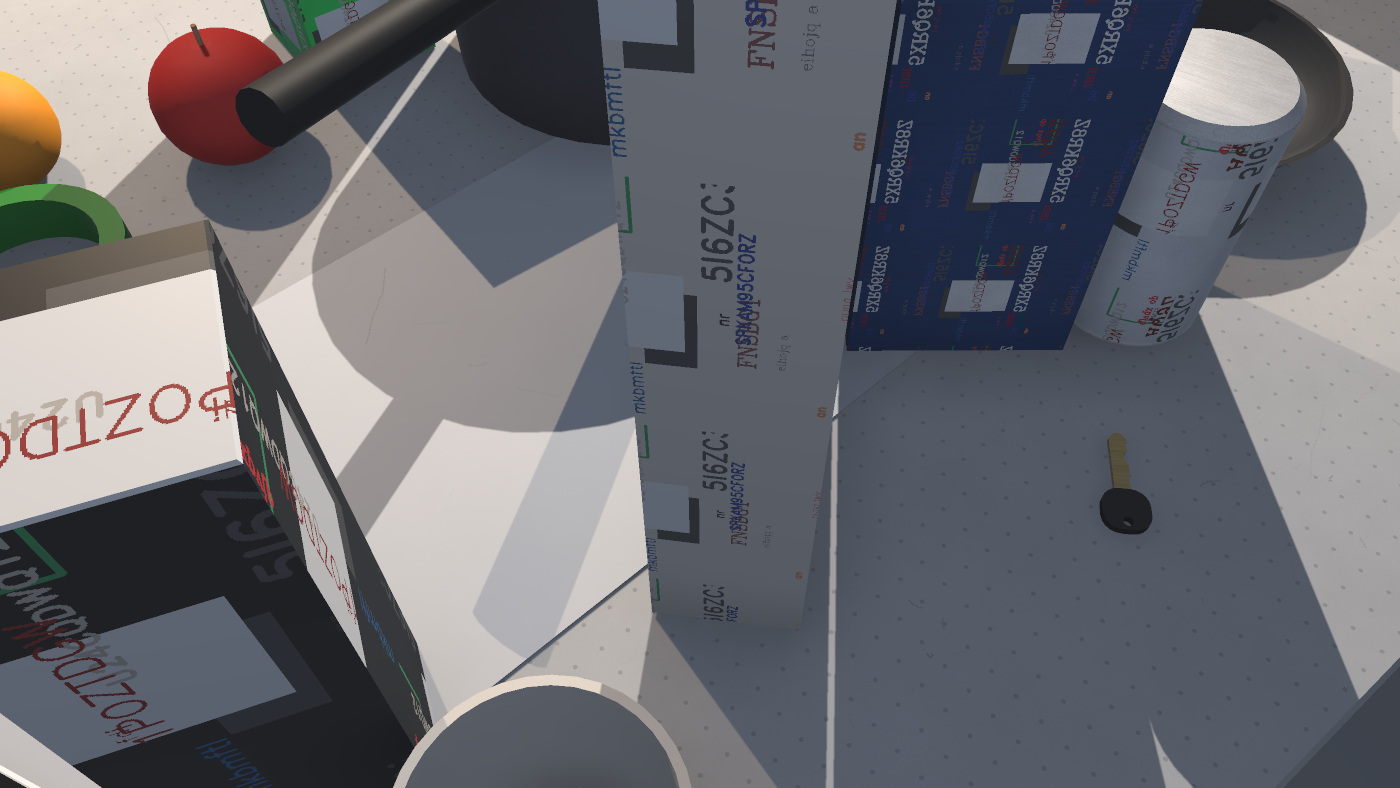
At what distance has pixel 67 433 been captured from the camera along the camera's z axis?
0.202 metres

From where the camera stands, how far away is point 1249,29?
59.8cm

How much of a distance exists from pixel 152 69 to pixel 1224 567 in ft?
1.717

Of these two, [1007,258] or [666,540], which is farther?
[1007,258]

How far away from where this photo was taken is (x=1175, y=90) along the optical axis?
407mm

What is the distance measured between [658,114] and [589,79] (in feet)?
1.081

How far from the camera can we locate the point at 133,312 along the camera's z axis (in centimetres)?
21.9

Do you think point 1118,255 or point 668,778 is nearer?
point 668,778

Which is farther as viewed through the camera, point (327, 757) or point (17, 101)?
point (17, 101)

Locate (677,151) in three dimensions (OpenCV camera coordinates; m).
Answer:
(-0.005, -0.051, 0.235)

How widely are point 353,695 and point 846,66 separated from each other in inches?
7.54

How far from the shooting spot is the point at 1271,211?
1.779 ft

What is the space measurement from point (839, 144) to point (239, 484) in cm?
13.3

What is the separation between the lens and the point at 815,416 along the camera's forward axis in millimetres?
302

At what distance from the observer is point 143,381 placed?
20.9 cm

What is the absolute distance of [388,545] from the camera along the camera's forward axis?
1.416 ft

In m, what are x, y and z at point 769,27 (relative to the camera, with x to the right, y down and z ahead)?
(0.013, -0.068, 0.208)
